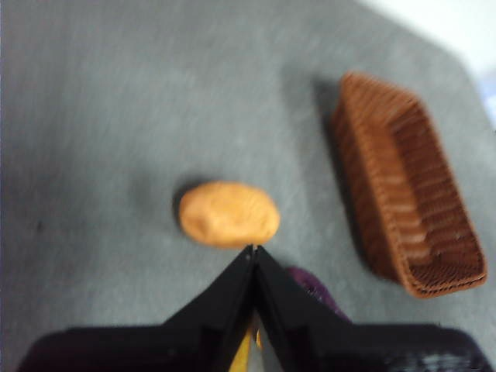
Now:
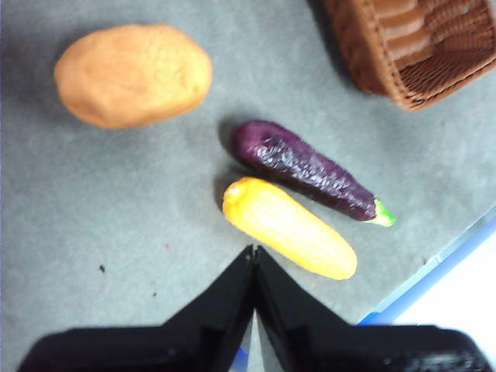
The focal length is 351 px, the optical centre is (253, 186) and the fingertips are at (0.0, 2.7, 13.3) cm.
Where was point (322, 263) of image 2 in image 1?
out of view
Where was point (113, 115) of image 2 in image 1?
[214, 233]
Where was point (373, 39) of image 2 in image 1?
[391, 236]
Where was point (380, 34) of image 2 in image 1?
[396, 234]
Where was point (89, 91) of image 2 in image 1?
[208, 214]
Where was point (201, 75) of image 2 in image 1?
[274, 225]
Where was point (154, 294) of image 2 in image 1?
out of view
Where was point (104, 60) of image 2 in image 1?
[223, 198]
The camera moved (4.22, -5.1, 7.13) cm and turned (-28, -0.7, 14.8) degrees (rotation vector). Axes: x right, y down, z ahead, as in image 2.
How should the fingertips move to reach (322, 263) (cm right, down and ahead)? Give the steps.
Match in image 1: out of view, so can't triangulate
Depth ≈ 27.0 cm
Right of the camera = (x - centre x) * depth / focal length = (322 - 253) * 27.0 / 351 = 5.3 cm
Down from the camera = (y - centre y) * depth / focal length = (263 - 186) * 27.0 / 351 = 5.9 cm
Offset = (right, down, depth) - fingertips = (5.3, 5.9, 27.0) - (0.0, 2.7, 13.3) = (5.3, 3.2, 13.7) cm
Would closing now pinch that exact spot? no
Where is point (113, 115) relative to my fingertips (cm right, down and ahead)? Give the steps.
Match in image 1: (214, 233)
Lens distortion: small
With the camera's turn undone = (214, 233) rotated by (28, 0.7, -14.8) degrees = (207, 66)
Parallax in x = 207 - 113 = 94 px
Pixels from centre = 207 - 253 = -46 px
Depth = (focal length * move right - pixels from centre * move ahead) / parallax = (351 * 4.22 - (-46) * 7.13) / 94 = (1481.22 - (-327.98)) / 94 = 1809.2 / 94 = 19.2 cm
Right of the camera = (x - centre x) * depth / focal length = (113 - 253) * 19.2 / 351 = -7.7 cm
Down from the camera = (y - centre y) * depth / focal length = (115 - 186) * 19.2 / 351 = -3.9 cm
Offset = (right, down, depth) - fingertips = (-7.7, -3.9, 19.2) - (0.0, 2.7, 13.3) = (-7.7, -6.6, 5.9) cm
Would closing now pinch that exact spot? no
